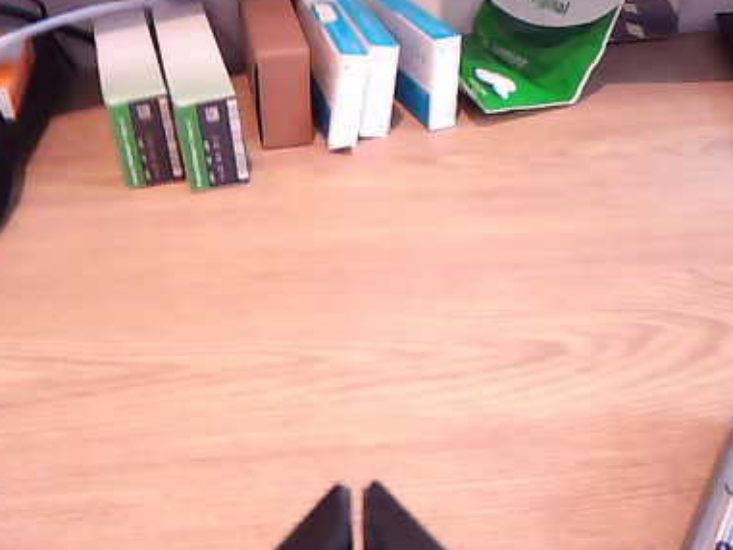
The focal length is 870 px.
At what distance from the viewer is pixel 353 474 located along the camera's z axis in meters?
0.285

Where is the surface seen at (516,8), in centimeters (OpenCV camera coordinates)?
(9.5, -16.9, 57.0)

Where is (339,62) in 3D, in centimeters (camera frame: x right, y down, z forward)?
(-1.5, -11.3, 46.9)

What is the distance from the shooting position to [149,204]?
0.451 m

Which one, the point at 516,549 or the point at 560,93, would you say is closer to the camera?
the point at 516,549

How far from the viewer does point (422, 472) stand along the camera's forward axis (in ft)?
0.931

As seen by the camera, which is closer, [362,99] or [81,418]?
[81,418]

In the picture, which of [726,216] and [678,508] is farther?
[726,216]

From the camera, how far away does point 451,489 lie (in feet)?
0.910

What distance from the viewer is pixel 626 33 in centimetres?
59.1

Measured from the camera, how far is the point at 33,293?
38.7 cm

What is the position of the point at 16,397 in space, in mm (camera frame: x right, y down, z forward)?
(-134, 47, 328)

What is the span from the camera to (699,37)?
58.8cm

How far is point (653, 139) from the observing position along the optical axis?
473mm

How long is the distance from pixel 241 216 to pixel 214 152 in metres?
0.041

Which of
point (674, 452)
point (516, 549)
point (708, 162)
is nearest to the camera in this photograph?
point (516, 549)

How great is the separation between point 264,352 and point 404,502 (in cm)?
9.6

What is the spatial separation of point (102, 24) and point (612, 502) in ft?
1.400

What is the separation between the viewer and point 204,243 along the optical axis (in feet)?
1.363

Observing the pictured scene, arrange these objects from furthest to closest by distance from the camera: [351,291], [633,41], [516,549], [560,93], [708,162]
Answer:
[633,41]
[560,93]
[708,162]
[351,291]
[516,549]

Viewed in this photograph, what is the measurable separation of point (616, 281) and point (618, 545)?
13.9cm

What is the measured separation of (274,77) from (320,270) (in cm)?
14.0

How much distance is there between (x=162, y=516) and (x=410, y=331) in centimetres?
12.3
